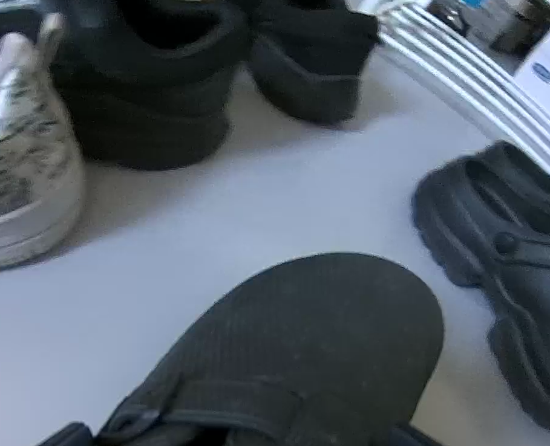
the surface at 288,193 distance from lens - 32.6 cm
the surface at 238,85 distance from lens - 39.2 cm
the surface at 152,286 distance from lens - 24.1 cm
